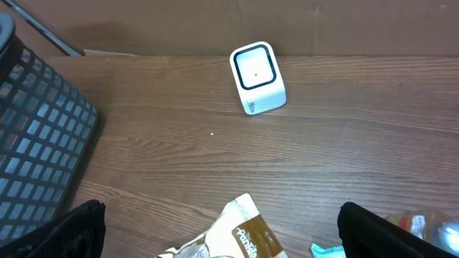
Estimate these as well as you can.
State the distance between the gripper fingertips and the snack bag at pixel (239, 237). Approximately 325 millimeters.
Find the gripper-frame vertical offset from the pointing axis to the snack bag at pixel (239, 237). Down: 253 millimeters.
